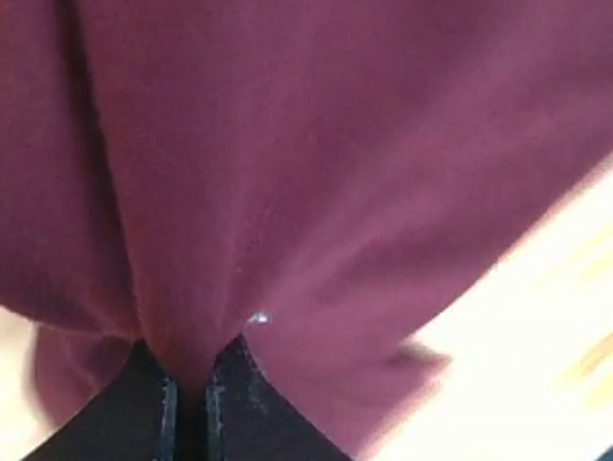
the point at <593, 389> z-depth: 379 mm.
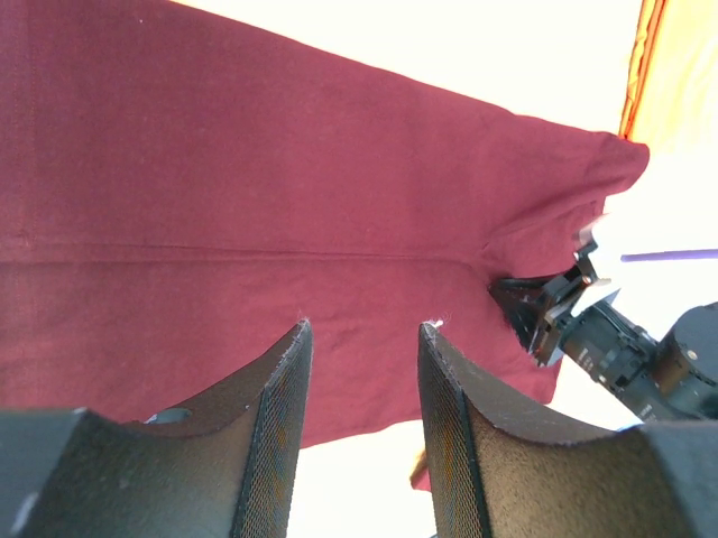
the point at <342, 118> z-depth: 332 mm.
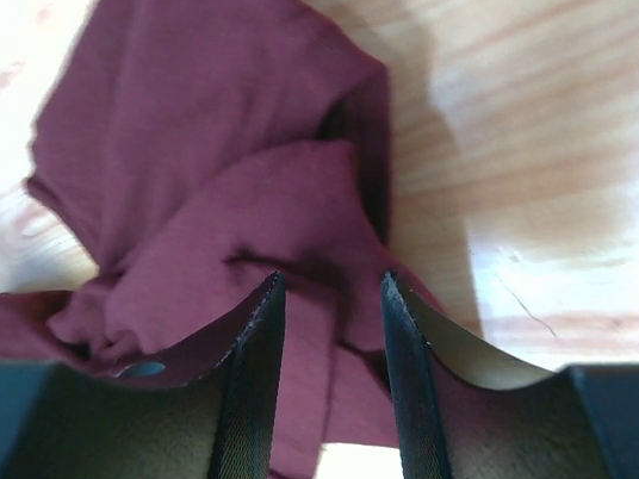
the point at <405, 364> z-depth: 100 mm.
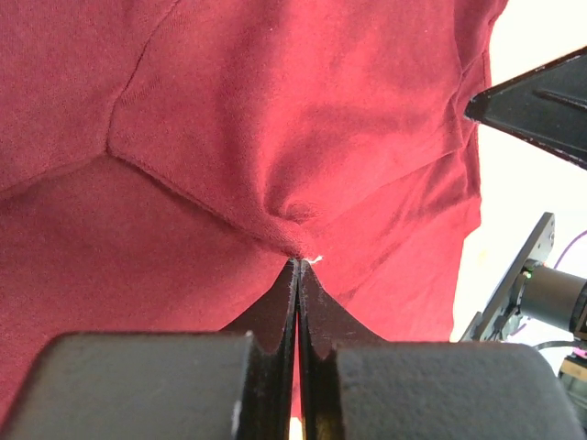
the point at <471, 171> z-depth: 273 mm.
